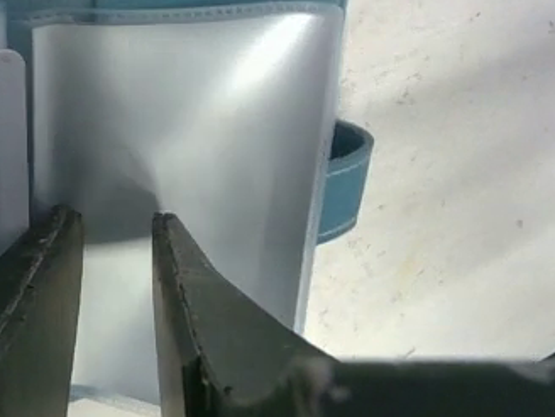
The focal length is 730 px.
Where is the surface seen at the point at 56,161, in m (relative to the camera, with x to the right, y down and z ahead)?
(-0.043, -0.009, 0.139)

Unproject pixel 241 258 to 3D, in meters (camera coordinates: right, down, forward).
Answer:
(-0.009, 0.011, 0.172)

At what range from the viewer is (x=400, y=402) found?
3.4 centimetres

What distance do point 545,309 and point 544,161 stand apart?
86 mm

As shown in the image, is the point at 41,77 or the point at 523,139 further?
the point at 523,139

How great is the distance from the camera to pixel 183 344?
8.2 centimetres

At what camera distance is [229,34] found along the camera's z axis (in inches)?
5.57

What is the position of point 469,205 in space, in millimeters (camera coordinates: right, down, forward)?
(58, -1, 243)

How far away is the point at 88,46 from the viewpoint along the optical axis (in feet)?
0.42

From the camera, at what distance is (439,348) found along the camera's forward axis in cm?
28.3

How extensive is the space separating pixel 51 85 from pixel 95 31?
0.043 feet

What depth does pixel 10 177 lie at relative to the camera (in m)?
0.13

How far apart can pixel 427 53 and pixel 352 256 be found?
62 millimetres

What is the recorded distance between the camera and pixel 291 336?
8.8 cm

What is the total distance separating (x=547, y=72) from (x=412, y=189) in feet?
0.18

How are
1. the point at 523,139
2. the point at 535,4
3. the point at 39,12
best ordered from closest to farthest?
1. the point at 39,12
2. the point at 535,4
3. the point at 523,139

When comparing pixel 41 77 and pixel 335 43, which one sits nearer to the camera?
pixel 41 77

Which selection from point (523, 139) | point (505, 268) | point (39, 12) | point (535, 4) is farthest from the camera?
point (505, 268)

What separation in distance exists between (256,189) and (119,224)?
3.2cm

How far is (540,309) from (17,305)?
0.27 m

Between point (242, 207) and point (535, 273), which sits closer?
point (242, 207)

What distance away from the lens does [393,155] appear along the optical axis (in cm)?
20.6

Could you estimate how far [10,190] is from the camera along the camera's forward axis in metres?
0.13
